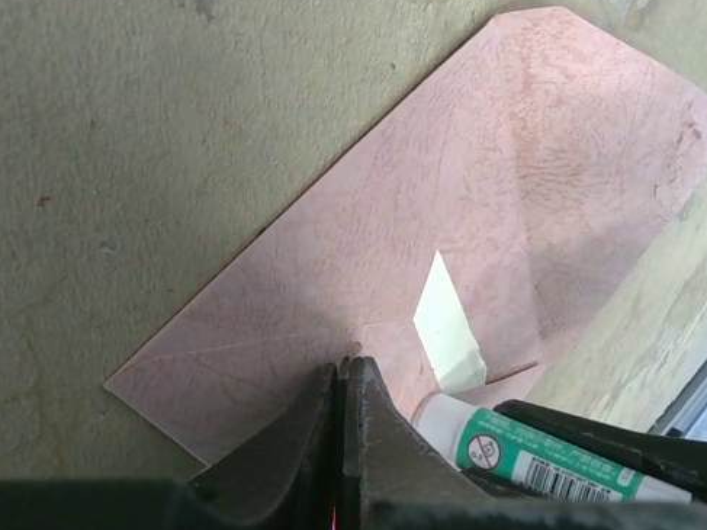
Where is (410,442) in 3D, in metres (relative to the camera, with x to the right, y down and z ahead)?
(0.009, 0.026, 0.092)

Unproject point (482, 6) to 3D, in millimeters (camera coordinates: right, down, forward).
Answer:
(29, -57, 137)

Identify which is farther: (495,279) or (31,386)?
(495,279)

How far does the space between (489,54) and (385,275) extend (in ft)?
0.18

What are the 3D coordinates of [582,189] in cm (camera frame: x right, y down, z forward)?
(7.2, -2.4, 19.1)

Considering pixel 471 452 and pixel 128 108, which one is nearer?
pixel 128 108

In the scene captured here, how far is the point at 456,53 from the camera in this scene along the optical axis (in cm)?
13.5

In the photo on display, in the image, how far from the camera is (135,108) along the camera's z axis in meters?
0.09

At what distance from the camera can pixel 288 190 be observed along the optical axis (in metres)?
0.12

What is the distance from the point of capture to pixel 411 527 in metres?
0.03

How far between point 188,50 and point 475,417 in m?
0.13

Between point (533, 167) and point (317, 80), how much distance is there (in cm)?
8.5

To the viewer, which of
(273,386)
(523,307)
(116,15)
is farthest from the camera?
(523,307)

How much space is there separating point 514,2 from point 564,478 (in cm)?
12.2

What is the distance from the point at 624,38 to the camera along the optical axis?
0.19 metres

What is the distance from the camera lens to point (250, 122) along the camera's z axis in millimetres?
106

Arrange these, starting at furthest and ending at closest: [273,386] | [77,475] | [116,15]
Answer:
[273,386], [77,475], [116,15]

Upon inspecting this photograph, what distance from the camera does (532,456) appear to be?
0.17 metres

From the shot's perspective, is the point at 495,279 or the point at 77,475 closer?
the point at 77,475

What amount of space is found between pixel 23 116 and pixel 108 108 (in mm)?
11

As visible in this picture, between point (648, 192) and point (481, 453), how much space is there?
0.343 ft

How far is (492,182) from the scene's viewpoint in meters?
0.17

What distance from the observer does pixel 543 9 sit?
147 mm
